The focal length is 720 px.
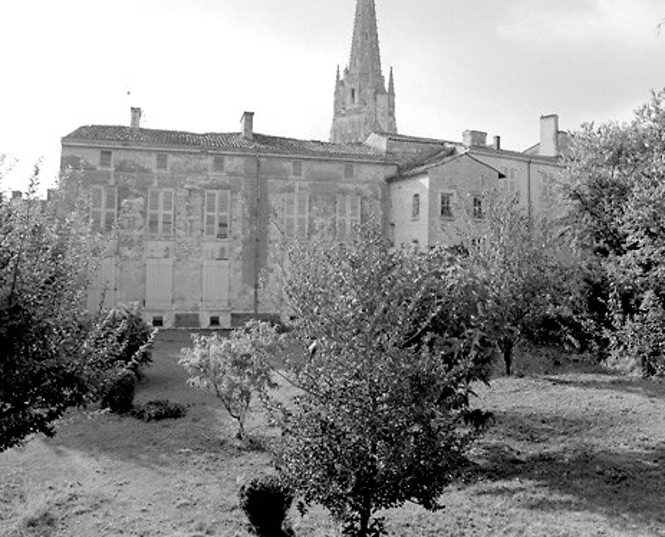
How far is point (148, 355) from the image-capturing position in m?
21.9

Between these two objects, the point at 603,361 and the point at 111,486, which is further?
the point at 603,361

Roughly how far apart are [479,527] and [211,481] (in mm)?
4902

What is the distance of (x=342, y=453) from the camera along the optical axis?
7.71 metres

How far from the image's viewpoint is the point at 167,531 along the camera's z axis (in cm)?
985

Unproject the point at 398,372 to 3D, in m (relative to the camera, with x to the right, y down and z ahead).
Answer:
(0.70, 1.10, 7.68)

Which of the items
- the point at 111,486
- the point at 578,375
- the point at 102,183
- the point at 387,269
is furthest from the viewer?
the point at 102,183

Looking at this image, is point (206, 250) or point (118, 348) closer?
point (118, 348)

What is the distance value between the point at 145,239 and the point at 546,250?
1655 centimetres

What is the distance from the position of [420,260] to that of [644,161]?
47.0 ft

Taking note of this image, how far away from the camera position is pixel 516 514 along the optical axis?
945cm

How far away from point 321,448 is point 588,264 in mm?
16236

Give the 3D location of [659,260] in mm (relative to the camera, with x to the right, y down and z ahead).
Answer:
(8739, -206, 18786)

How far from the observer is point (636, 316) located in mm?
17172

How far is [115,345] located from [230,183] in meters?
23.3

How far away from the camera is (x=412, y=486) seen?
25.3 feet

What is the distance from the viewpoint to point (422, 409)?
25.8 feet

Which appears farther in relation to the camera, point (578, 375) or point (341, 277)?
point (578, 375)

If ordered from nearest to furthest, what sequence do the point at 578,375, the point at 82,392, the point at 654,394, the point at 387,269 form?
1. the point at 82,392
2. the point at 387,269
3. the point at 654,394
4. the point at 578,375

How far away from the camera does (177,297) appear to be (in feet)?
97.9

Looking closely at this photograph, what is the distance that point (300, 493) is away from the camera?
27.8 ft

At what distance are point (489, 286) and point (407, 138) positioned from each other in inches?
780

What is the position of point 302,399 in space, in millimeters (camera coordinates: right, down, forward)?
(-334, 1471, 8191)
